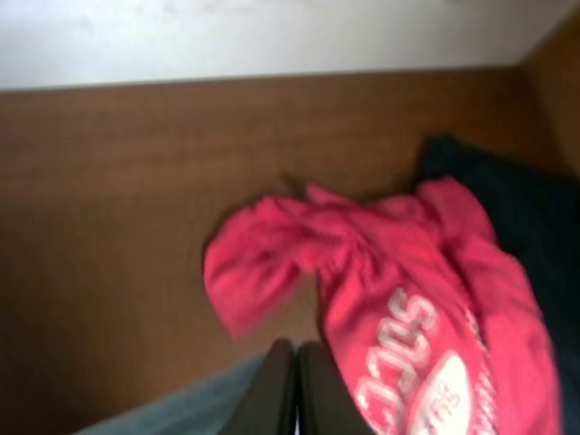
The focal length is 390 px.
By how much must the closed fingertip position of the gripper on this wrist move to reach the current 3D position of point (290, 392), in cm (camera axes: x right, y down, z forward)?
(-0.1, -0.3, -2.4)

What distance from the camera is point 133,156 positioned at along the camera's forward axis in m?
0.477

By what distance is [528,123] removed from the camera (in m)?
0.614

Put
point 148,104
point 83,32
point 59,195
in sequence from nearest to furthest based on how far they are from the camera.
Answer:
point 83,32 < point 59,195 < point 148,104

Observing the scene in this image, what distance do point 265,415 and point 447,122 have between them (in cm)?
60.4

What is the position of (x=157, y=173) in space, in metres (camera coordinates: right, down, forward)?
(-0.160, -0.053, 0.476)

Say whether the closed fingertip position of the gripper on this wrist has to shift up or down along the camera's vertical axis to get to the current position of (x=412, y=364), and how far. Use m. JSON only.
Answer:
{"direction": "down", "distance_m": 0.122}

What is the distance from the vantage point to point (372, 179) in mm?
528

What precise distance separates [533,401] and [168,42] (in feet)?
1.921

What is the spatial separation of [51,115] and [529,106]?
0.698 metres

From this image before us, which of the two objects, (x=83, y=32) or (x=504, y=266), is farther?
(x=504, y=266)

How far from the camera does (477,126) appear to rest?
593 millimetres

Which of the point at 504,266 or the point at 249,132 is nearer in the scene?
the point at 504,266

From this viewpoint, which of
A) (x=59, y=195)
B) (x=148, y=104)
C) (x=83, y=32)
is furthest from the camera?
(x=148, y=104)

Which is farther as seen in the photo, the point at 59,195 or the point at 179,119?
the point at 179,119

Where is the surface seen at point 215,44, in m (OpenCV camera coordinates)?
(-0.090, -0.210, 0.474)

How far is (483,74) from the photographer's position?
0.631 meters

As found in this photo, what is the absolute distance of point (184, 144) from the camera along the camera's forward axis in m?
0.494

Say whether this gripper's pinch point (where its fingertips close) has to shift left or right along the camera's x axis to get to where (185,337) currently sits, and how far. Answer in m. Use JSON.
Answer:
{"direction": "left", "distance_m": 0.113}

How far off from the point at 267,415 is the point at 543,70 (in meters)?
0.732

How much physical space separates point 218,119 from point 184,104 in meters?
0.048

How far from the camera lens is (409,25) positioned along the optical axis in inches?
20.25

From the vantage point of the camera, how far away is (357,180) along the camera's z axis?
1.717ft

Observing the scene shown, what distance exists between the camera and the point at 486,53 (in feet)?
1.992

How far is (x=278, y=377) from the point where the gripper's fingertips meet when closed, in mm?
24

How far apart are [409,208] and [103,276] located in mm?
358

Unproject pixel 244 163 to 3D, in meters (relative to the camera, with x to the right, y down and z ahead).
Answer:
(-0.057, -0.069, 0.501)
